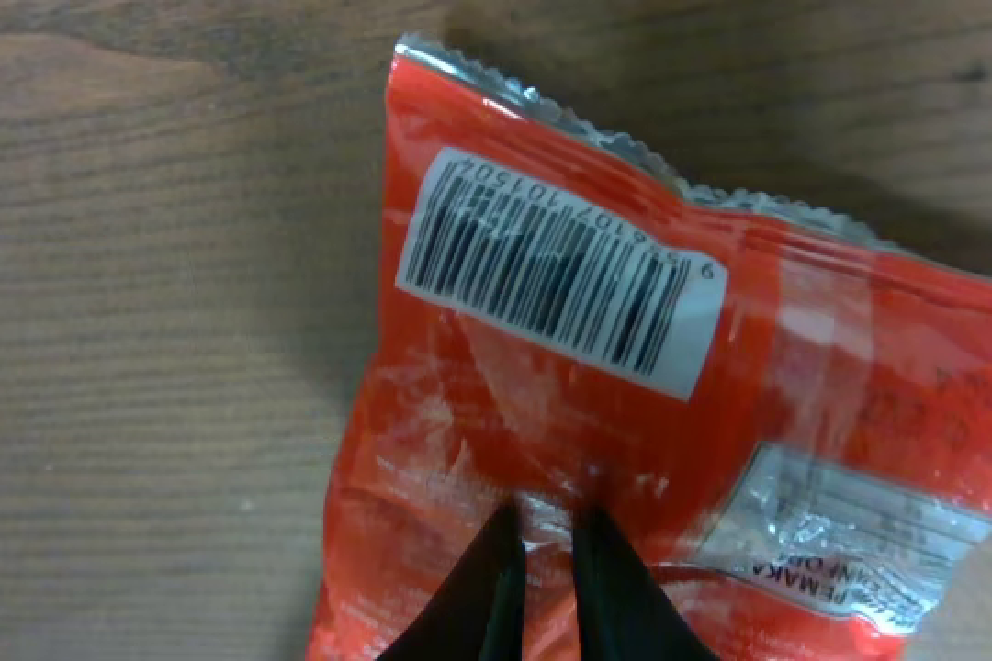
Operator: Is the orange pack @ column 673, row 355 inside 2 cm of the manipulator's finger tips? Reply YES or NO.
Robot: NO
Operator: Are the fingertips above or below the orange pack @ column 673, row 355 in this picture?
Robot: below
